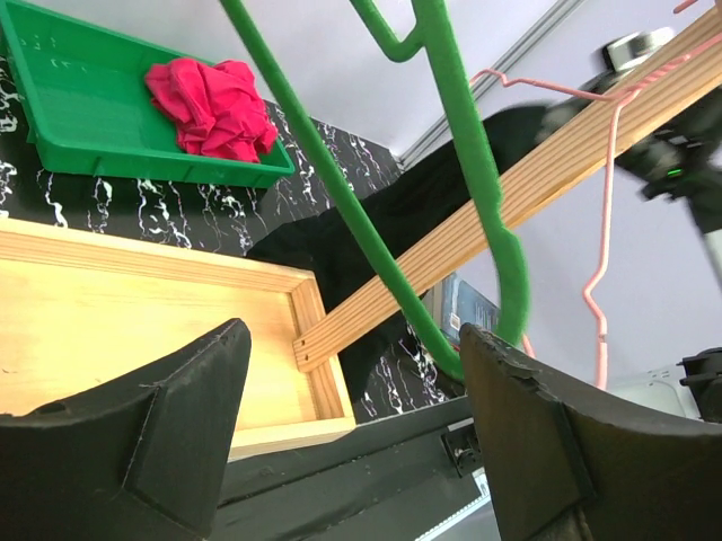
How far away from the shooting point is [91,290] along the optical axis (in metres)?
0.472

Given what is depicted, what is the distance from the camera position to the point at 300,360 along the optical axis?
1.957 feet

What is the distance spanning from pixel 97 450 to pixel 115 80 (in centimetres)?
77.3

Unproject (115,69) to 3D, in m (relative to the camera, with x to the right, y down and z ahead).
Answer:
(-0.387, -0.322, 0.681)

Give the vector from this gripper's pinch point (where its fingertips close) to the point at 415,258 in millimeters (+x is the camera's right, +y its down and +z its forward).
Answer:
(59, -36, 325)

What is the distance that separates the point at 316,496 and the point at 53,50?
70.0 centimetres

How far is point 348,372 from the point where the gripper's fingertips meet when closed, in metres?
0.519

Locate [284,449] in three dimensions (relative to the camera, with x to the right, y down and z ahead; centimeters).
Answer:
(-9.3, 20.8, 52.3)

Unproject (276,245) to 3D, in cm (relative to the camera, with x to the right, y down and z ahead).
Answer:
(-13.6, -4.7, 69.7)

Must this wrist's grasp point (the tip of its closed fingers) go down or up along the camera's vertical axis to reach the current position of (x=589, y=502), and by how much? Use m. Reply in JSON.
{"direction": "down", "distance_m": 0.017}

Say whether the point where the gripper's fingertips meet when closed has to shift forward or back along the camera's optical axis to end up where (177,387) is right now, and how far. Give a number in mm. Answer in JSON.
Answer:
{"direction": "back", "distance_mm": 58}

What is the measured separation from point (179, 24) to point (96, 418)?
0.861m

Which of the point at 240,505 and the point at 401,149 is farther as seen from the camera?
the point at 401,149

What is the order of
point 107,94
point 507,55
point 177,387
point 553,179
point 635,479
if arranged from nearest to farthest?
1. point 635,479
2. point 177,387
3. point 553,179
4. point 107,94
5. point 507,55

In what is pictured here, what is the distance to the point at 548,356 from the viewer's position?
100.3 centimetres

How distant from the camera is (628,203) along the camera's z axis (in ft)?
2.976

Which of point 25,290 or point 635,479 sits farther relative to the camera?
point 25,290

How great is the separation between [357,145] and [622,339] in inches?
29.65

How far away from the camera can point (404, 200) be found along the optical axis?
62.1cm

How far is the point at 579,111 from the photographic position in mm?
503

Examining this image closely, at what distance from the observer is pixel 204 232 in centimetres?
63.0

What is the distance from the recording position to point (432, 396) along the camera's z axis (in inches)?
30.06

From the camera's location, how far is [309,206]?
32.82 inches

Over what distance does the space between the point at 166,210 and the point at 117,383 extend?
0.572 metres

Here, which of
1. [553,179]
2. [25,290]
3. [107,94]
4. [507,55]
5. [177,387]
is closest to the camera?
[177,387]

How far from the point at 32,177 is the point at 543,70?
1052 mm

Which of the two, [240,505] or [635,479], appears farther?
[240,505]
